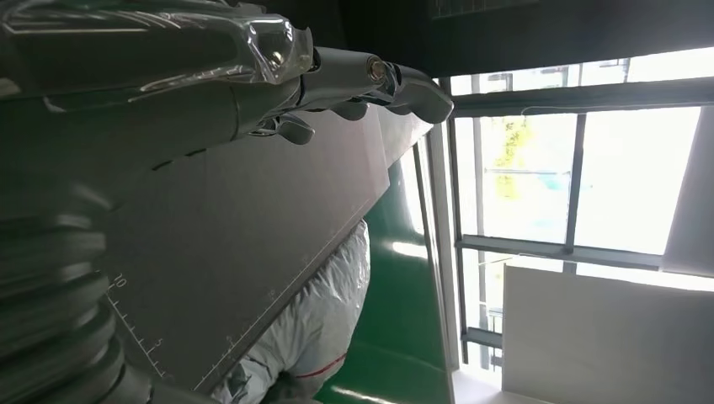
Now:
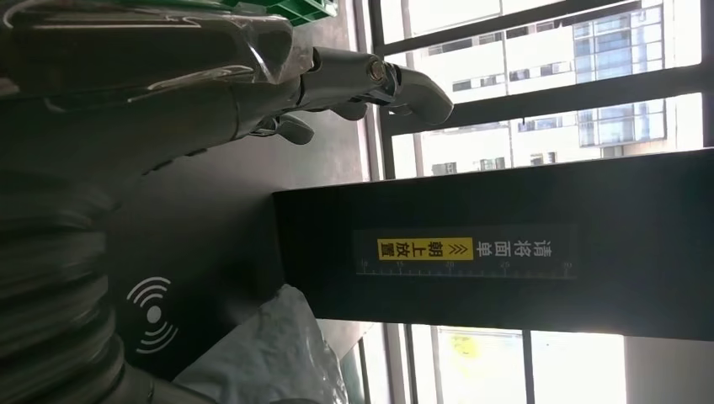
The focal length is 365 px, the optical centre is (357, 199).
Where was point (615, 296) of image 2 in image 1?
out of view
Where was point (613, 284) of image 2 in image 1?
out of view
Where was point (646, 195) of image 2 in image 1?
out of view
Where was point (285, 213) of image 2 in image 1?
out of view
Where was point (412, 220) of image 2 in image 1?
out of view
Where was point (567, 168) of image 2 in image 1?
out of view
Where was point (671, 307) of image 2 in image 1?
out of view
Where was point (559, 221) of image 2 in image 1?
out of view
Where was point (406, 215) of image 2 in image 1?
out of view
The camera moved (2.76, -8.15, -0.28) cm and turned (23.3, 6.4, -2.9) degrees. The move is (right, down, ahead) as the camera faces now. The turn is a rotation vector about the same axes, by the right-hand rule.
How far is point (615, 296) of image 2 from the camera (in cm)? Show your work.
Same point in image 1: out of view, so can't triangulate
Estimated depth: about 24.7 cm
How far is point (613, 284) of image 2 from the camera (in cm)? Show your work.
Same point in image 1: out of view, so can't triangulate
Estimated depth: about 24.7 cm
